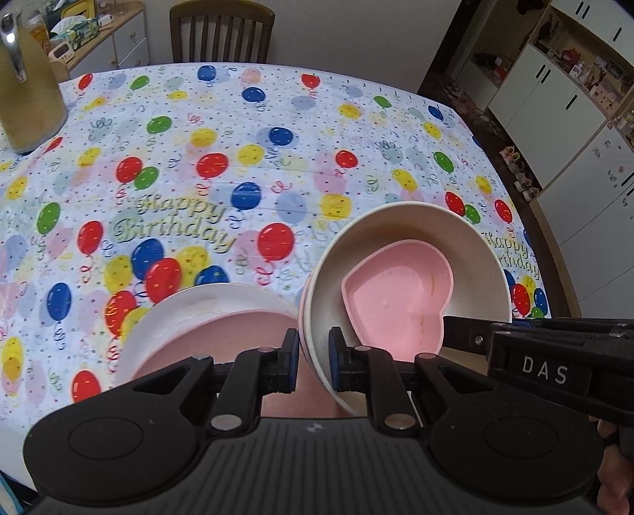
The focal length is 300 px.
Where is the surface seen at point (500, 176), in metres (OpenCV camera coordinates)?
(1.389, -0.652, 1.817)

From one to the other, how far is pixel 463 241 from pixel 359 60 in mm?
1292

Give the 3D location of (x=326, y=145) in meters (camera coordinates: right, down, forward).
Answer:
(0.020, -0.182, 0.434)

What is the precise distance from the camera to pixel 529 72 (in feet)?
4.805

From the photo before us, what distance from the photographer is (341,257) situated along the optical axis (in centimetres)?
15.2

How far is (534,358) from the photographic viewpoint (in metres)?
0.080

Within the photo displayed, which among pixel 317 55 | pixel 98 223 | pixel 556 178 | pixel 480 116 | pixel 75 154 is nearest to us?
pixel 98 223

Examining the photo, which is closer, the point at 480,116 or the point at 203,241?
the point at 203,241

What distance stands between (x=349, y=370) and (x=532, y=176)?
2.441 metres

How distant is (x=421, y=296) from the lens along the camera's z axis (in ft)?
0.550

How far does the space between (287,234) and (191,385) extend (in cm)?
28.3

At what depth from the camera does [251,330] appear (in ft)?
0.671

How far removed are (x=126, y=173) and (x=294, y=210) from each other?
9.65 inches

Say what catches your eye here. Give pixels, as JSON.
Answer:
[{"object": "plates", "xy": [206, 312]}]

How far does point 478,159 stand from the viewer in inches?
20.67

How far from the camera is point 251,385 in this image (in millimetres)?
75

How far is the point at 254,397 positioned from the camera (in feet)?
0.228

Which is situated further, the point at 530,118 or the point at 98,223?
the point at 530,118
